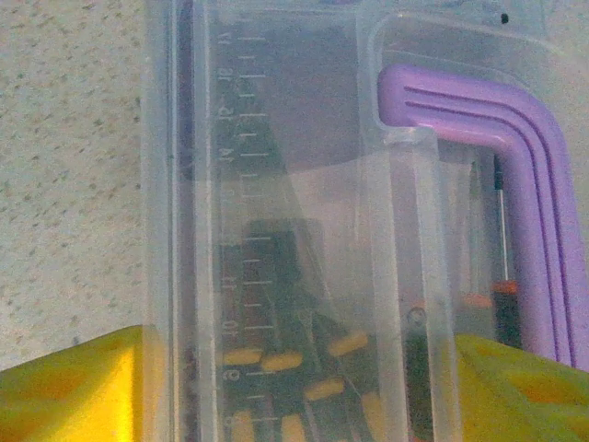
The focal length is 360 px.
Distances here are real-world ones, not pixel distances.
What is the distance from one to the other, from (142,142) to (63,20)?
8.8 cm

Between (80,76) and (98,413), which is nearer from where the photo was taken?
(98,413)

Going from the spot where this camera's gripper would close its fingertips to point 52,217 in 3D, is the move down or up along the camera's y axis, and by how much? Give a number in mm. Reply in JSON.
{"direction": "up", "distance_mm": 36}

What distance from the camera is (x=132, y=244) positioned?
0.664ft

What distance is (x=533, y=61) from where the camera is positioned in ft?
0.732

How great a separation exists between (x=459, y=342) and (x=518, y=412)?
0.024m

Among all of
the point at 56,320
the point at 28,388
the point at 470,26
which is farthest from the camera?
the point at 470,26

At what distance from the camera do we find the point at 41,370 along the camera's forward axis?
0.071 m

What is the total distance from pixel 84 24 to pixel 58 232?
125 millimetres

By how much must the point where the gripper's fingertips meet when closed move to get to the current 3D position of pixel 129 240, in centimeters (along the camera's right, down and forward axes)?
(-9.5, -2.3, 10.9)

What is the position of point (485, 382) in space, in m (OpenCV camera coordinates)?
(0.040, 0.034, 0.075)

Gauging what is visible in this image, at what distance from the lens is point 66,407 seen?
62 millimetres

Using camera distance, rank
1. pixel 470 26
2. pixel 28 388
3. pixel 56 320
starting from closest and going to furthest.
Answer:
pixel 28 388, pixel 56 320, pixel 470 26

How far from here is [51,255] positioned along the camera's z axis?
198mm

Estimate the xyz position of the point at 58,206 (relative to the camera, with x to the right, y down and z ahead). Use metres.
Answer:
(-0.133, -0.008, 0.201)

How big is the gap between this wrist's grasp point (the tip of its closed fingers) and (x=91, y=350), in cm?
4.9

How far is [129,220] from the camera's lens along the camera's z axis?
204 mm

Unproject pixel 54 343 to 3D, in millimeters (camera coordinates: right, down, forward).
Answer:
(-131, 67, 193)

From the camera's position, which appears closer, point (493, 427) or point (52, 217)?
point (493, 427)

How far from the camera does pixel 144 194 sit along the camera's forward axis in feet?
0.673

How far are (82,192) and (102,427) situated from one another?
0.541 feet

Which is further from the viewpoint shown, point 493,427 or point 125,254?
point 125,254

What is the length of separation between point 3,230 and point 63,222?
3.2 cm

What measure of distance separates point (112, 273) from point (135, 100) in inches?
4.00

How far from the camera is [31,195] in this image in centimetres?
20.0

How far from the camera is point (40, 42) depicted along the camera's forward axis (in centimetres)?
20.9

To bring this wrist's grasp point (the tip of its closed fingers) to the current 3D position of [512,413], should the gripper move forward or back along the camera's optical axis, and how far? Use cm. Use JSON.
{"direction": "back", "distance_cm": 2.7}
